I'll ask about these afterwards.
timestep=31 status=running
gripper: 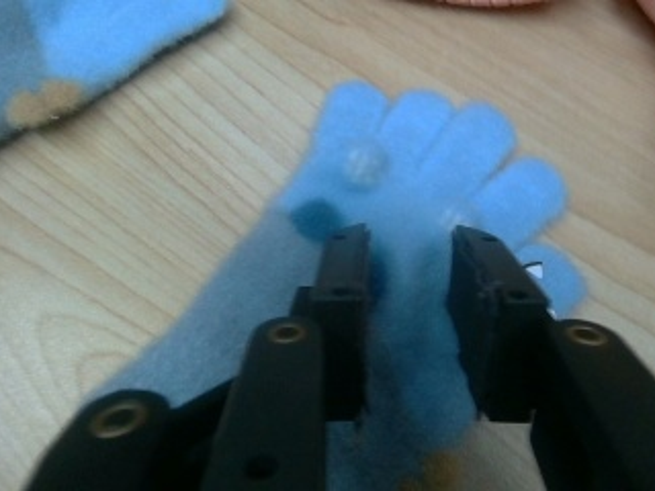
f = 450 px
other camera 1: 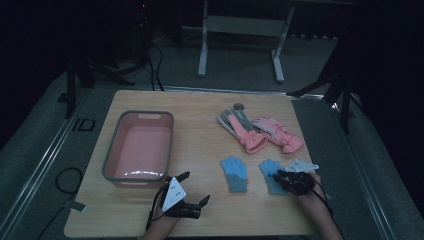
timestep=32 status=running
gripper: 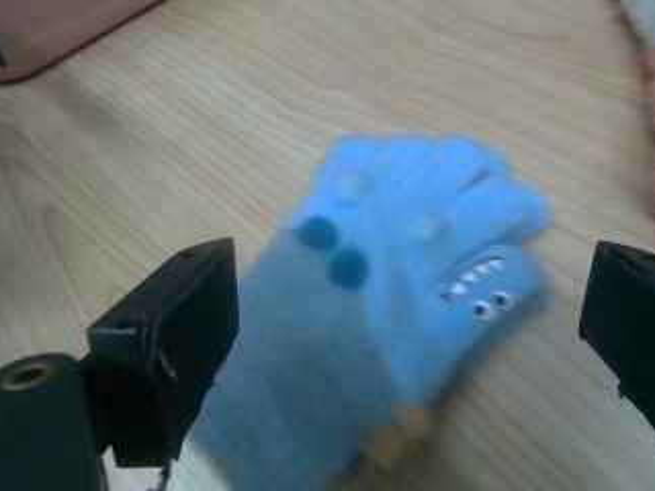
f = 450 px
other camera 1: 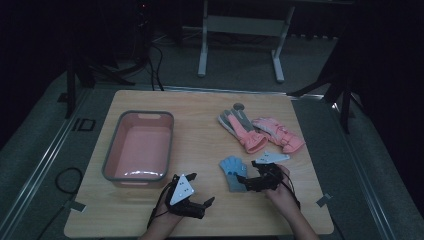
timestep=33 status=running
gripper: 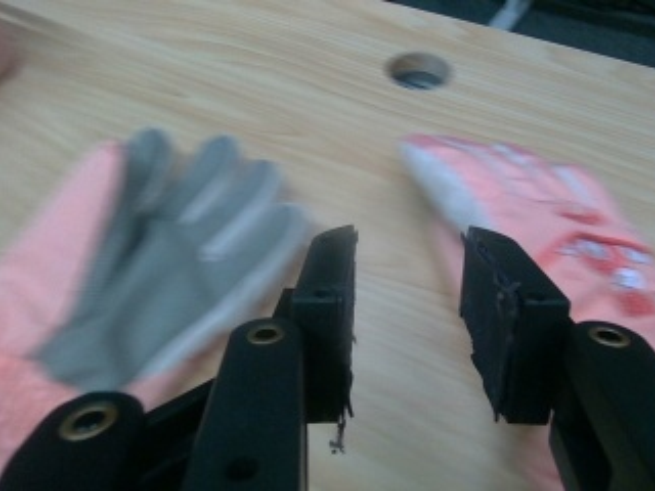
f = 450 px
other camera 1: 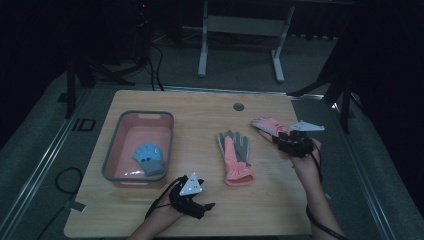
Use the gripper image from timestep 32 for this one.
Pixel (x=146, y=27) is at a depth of 0.27 m.
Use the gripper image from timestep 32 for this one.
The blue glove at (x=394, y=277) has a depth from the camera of 0.14 m.
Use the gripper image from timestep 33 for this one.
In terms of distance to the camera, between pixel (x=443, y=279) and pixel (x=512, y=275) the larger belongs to pixel (x=443, y=279).
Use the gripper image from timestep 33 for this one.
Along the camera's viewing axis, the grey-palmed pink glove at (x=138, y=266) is 0.20 m out.
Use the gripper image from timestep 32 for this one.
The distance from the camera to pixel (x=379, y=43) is 0.23 m.
